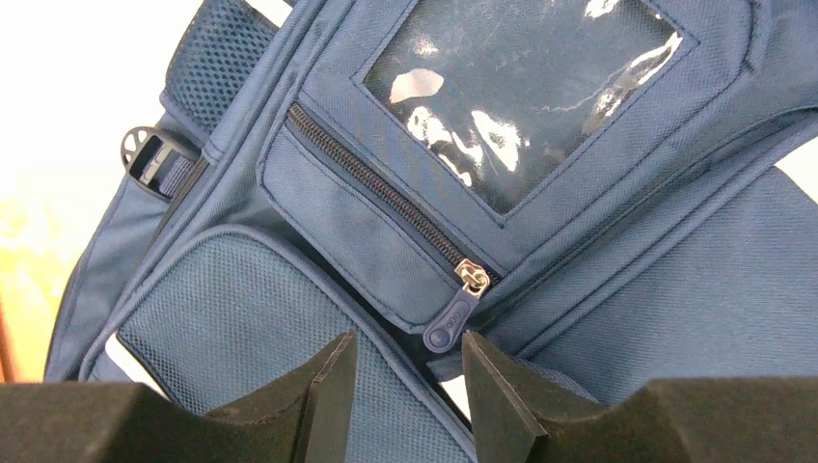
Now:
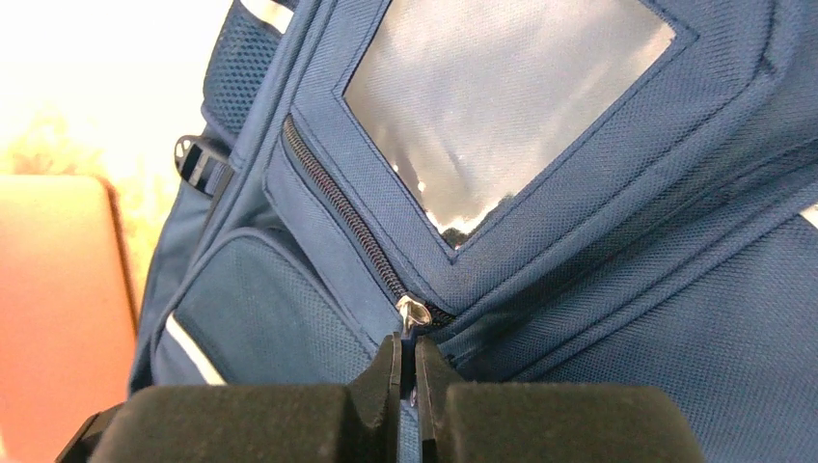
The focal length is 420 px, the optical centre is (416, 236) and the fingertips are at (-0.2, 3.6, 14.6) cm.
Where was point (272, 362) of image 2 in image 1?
[248, 377]
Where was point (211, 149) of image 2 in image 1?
[174, 142]
